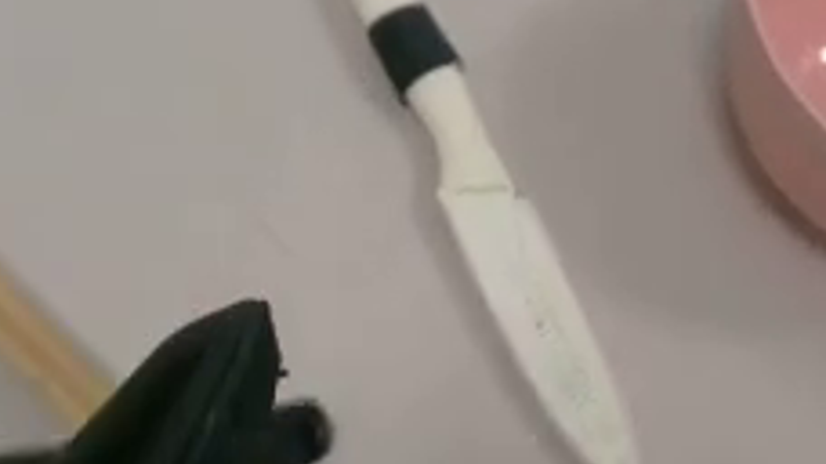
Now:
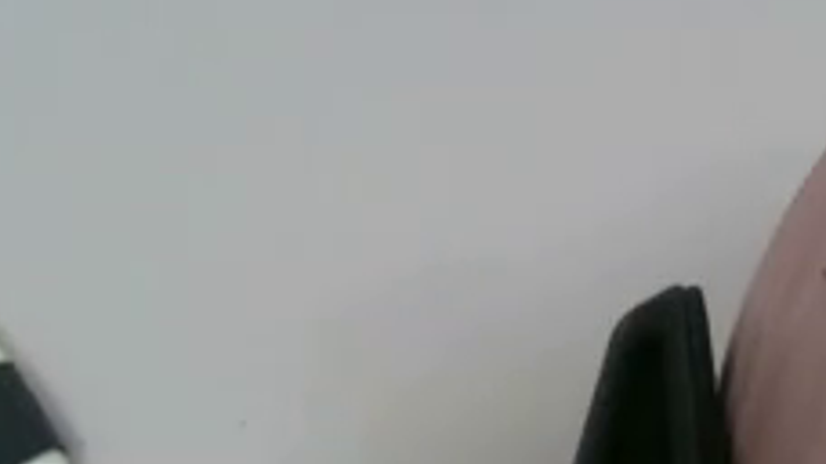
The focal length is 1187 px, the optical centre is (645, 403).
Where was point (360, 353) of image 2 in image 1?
[641, 57]
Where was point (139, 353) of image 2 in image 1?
[499, 33]
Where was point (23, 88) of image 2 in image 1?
out of view
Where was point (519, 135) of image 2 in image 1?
out of view
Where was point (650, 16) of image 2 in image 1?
out of view
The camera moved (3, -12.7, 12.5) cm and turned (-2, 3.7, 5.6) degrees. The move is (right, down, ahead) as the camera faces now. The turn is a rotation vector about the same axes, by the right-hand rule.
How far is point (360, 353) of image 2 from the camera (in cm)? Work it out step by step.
Same point in image 1: (641, 57)
Lens distortion: small
With the camera's turn undone = (641, 57) rotated by (2, -3.7, -5.6) degrees = (528, 16)
Shift in y = 16 - 353 = -337 px
Pixels from centre = 16 - 403 = -387 px
Depth = (focal length * move down - pixels from centre * move ahead) / shift = (1187 * (-12.7) - (-387) * 12.5) / (-337) = (-15074.9 - (-4837.5)) / (-337) = -10237.4 / (-337) = 30.4 cm
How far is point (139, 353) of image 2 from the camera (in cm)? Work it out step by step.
Same point in image 1: (499, 33)
Lens distortion: small
With the camera's turn undone = (499, 33) rotated by (2, -3.7, -5.6) degrees = (380, 3)
Shift in y = 3 - 353 = -350 px
Pixels from centre = 3 - 403 = -400 px
Depth = (focal length * move down - pixels from centre * move ahead) / shift = (1187 * (-12.7) - (-400) * 12.5) / (-350) = (-15074.9 - (-5000)) / (-350) = -10074.9 / (-350) = 28.8 cm
